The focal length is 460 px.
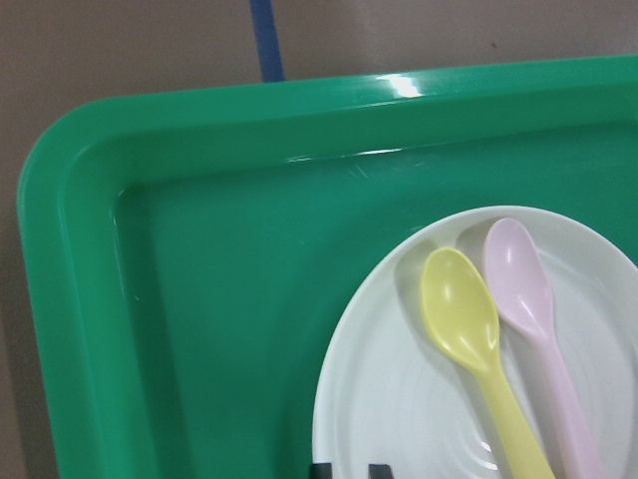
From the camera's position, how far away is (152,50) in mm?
210

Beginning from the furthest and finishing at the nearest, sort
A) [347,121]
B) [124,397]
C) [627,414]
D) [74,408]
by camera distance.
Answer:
[627,414] → [347,121] → [124,397] → [74,408]

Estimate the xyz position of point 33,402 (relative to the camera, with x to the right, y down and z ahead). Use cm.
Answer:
(-11.2, 6.3, 18.1)

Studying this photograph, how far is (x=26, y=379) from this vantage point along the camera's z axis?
181 mm

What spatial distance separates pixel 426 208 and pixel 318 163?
56 mm

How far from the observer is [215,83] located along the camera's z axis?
0.21 meters

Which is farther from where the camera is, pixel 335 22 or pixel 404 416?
pixel 335 22

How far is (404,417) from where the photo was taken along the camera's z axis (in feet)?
0.62

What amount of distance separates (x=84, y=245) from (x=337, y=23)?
0.16 metres

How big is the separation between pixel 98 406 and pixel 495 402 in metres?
0.15

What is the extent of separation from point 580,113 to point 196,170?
0.19 metres

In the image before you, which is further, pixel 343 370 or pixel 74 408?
pixel 343 370

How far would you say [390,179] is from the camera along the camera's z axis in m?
0.22

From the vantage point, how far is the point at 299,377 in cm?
19.7

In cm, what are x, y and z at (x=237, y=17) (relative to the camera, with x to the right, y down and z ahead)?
(-3.9, -10.7, 22.1)

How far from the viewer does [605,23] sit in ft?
0.89

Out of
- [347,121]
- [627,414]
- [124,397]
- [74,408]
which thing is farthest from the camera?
[627,414]

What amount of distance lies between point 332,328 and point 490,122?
0.12 meters

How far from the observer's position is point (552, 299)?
208 millimetres

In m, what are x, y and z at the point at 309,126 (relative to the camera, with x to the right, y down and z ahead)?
(-0.004, -0.047, 0.190)

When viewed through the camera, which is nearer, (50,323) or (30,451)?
(50,323)

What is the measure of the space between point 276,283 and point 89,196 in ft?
0.27

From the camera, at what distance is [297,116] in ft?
0.60
